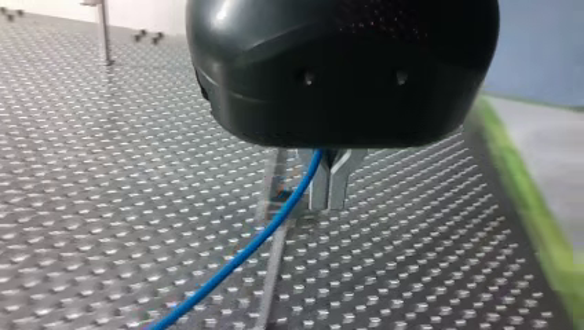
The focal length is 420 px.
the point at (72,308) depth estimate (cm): 28.5
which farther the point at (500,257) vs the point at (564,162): point at (564,162)
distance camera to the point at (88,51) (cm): 63.0
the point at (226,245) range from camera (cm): 35.4
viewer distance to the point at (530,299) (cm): 35.8
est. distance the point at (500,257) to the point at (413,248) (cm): 8.6
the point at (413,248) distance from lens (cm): 38.7
